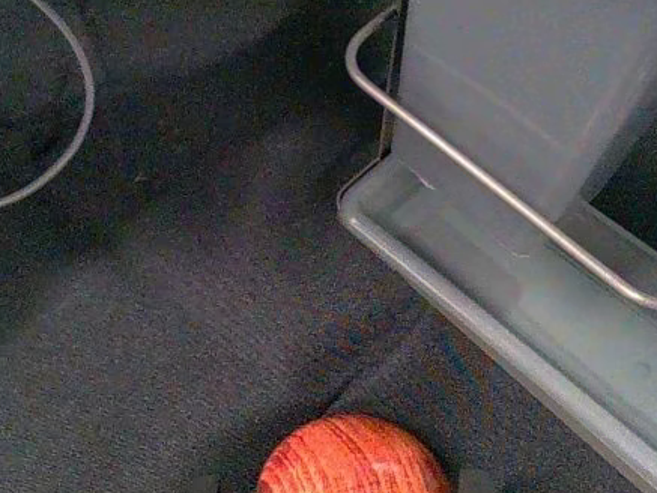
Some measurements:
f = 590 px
Point column 632, row 9 and point column 441, row 130: which is further from the camera? Use a full sentence.
Comparing point column 441, row 130 and point column 632, row 9, the more distant object is point column 441, row 130.
Estimate the camera's range to point column 555, row 9. Use a full sentence.
Seen from the camera, point column 555, row 9 lies at a depth of 0.121 m.
Tell me how far into the scene point column 316, row 295 sits, measured from the camera. Use a full sentence.
Measured from the camera, point column 316, row 295 is 0.231 m away.
Tell me the distance from the viewpoint to point column 548, row 471. Use a full sentence.
In camera coordinates, point column 548, row 471 has a depth of 0.200 m.
What is the distance between point column 632, row 9 and point column 316, row 295, measured point to point? Use a full sentence.
In the real scene, point column 632, row 9 and point column 316, row 295 are separated by 0.148 m, point to point.
How distant is point column 548, row 471 from point column 320, row 89? Use a full sentence.
Point column 320, row 89 and point column 548, row 471 are 0.185 m apart.
Find the real distance, not the image one, between point column 441, row 130 and point column 555, row 9. Use a full sentence.
Taking depth into account, point column 441, row 130 and point column 555, row 9 are 0.057 m apart.
Less than 0.16 m from the camera: is that where point column 320, row 89 is? Write 1 for yes and 0 for no.
0
